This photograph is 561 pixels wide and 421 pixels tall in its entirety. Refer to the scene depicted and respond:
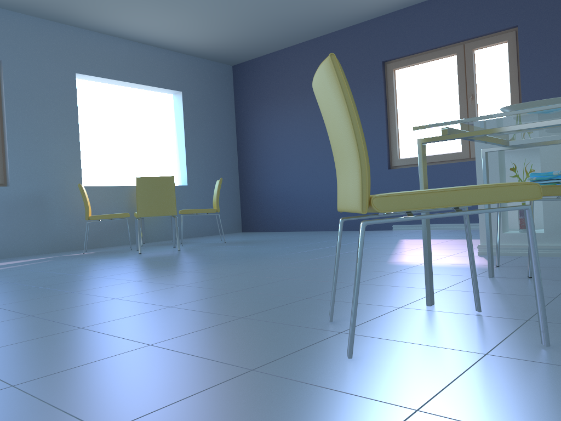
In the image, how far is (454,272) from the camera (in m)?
2.28

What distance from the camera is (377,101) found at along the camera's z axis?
18.8 ft

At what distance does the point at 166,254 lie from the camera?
4185 millimetres

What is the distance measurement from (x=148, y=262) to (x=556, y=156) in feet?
9.00

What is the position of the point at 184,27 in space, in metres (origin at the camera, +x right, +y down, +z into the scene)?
(-1.12, -2.13, 5.65)

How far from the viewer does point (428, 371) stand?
1.00 m

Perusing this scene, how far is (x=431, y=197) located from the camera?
1.10 meters

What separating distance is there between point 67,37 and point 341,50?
10.5 ft

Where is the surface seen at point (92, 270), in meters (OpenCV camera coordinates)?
(-1.26, 0.40, 3.27)

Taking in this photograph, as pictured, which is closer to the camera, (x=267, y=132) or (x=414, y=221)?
(x=414, y=221)

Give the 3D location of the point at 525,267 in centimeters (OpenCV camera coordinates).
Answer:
(116, 27, 230)

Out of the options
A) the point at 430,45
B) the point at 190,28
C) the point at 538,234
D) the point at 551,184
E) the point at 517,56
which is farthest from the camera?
the point at 190,28

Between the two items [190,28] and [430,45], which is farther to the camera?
[190,28]

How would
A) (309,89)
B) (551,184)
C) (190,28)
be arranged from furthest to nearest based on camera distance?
(309,89), (190,28), (551,184)

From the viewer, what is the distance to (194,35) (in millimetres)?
5927

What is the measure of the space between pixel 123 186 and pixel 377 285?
4.47 m

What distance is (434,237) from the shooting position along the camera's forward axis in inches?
170

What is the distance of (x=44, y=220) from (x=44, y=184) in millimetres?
376

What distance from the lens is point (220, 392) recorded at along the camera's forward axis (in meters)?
0.96

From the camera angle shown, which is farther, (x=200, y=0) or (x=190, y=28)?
(x=190, y=28)

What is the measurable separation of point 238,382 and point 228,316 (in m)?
0.63

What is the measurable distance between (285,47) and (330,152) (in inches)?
63.9

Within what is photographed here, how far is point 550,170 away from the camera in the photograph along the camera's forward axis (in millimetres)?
2623
